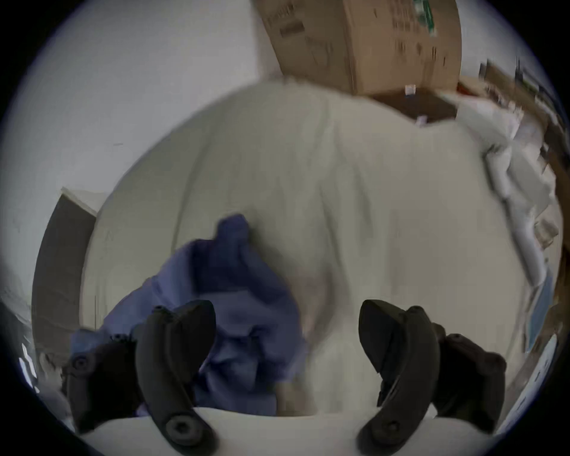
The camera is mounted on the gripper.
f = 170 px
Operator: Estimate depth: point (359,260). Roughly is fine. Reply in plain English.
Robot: The camera is 13 cm from point (359,260).
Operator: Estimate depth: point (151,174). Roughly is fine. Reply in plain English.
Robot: The camera is 34 cm from point (151,174).
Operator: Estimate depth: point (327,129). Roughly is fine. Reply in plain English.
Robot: The camera is 21 cm from point (327,129).
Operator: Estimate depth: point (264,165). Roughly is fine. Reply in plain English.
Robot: The camera is 21 cm from point (264,165).
